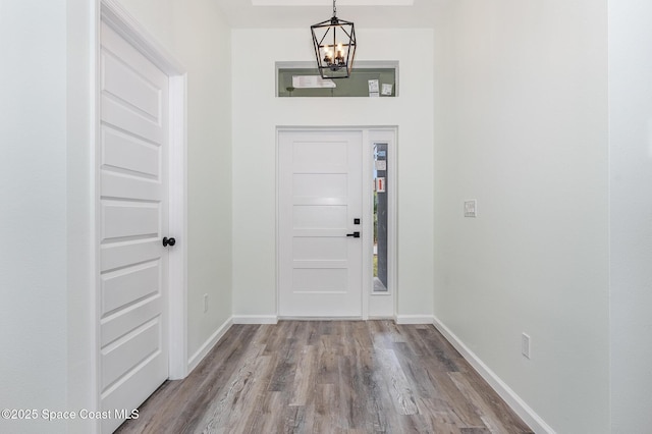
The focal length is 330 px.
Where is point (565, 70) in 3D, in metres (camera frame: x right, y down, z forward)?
(1.07, -0.65, 1.46)

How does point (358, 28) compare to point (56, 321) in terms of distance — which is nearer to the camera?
point (56, 321)

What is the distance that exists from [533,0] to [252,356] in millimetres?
2863

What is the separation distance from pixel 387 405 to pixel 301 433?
20.8 inches

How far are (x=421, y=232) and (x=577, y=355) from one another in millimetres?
1933

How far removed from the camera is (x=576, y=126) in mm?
1397

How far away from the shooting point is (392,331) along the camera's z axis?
3.05 meters

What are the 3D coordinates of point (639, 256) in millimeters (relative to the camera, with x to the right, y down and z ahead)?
(1152, 144, 1201)

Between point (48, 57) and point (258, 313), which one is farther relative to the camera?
point (258, 313)

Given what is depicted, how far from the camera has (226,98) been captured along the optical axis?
10.2 feet

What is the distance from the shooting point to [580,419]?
137 cm

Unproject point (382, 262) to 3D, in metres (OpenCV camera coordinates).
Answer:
(0.59, 0.48, 3.43)

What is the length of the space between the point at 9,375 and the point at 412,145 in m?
3.18

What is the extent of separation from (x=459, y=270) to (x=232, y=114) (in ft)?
8.39

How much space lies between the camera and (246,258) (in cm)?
328

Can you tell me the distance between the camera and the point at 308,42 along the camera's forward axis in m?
3.26

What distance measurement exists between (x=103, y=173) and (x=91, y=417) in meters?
1.06

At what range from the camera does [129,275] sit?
1.74 metres

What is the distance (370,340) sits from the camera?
9.27ft

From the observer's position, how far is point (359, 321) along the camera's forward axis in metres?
3.33

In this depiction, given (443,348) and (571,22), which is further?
(443,348)

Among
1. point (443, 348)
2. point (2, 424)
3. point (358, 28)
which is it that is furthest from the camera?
point (358, 28)

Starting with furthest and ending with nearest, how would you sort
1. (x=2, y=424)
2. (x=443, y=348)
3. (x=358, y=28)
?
(x=358, y=28)
(x=443, y=348)
(x=2, y=424)
